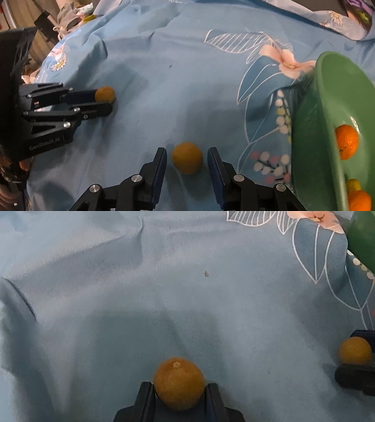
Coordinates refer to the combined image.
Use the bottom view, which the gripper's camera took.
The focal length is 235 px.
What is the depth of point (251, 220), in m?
0.205
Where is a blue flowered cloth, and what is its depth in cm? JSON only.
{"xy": [106, 264], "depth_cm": 15.6}
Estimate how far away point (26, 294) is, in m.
0.134
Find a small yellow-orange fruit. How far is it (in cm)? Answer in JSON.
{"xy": [179, 384], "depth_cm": 10.9}
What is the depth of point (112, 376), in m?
0.129
